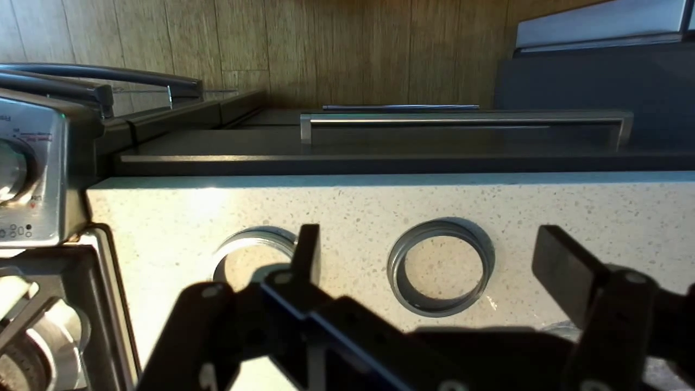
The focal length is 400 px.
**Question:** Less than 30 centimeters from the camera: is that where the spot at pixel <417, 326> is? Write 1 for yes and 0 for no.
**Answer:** 0

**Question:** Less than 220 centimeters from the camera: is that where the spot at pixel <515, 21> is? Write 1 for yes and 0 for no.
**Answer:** 1

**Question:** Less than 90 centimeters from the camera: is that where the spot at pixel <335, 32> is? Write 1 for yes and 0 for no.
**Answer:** 0

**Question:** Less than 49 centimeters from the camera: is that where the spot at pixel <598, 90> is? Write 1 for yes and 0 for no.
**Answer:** 0

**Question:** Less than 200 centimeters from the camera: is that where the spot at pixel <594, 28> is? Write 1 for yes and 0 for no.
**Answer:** 1

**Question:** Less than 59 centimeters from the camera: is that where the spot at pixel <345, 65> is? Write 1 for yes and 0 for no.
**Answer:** 0

